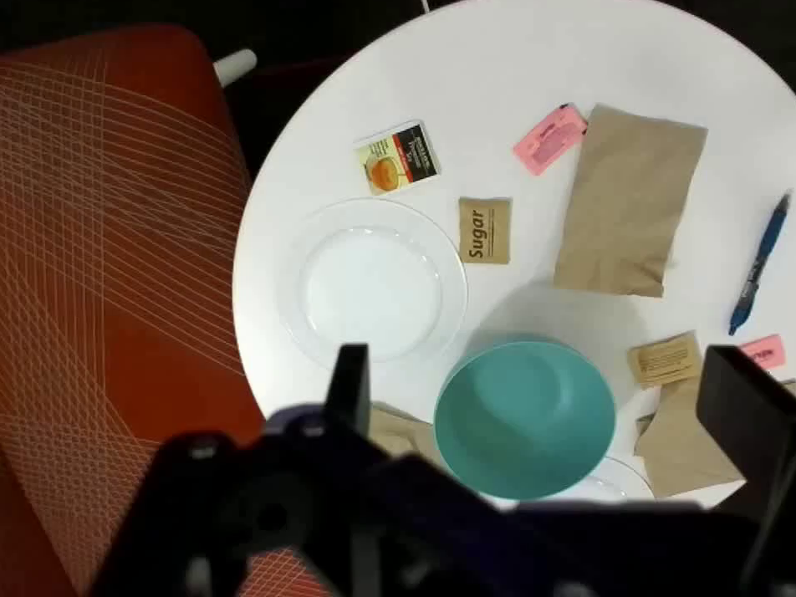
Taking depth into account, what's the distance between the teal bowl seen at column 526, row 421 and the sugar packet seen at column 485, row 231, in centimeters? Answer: roughly 20.6 cm
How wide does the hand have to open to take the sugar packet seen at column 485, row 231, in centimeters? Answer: roughly 4.6 cm
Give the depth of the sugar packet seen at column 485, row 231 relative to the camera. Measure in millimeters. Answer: roughly 572 mm
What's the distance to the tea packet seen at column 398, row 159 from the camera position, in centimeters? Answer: roughly 55.4 cm
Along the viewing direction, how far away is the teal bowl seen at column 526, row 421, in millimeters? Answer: roughly 634 mm
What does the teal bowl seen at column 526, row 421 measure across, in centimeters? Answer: roughly 17.0 cm
